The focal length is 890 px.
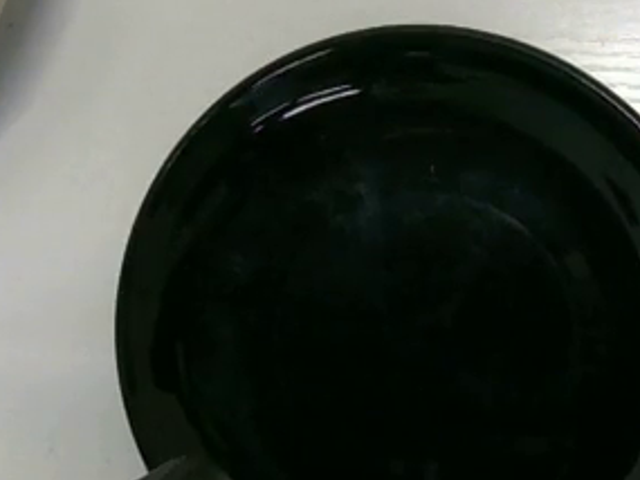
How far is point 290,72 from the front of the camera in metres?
0.213

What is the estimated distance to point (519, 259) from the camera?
202mm

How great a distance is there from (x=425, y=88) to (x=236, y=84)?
44mm

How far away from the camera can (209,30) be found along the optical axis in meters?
0.233

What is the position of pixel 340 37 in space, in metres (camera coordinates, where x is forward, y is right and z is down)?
(0.209, 0.005, -0.045)

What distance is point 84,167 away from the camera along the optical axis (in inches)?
9.63

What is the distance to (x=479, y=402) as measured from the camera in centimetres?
20.7

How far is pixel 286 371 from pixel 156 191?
5.2 cm

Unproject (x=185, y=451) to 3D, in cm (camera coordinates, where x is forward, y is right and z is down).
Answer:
(22.9, -3.4, 5.4)

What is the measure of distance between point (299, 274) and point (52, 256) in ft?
0.234

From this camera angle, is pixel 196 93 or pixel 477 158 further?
pixel 196 93

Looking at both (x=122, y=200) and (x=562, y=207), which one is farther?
(x=122, y=200)

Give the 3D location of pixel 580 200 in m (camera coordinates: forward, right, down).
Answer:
(0.195, 0.058, -0.009)

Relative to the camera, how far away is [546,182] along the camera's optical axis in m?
0.198

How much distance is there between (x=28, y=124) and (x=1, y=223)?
0.027 metres

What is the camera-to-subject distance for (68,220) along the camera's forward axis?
247 mm

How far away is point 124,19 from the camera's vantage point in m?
0.239

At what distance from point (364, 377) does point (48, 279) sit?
0.091m

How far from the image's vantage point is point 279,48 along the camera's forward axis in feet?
0.747

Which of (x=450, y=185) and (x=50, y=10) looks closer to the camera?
(x=450, y=185)
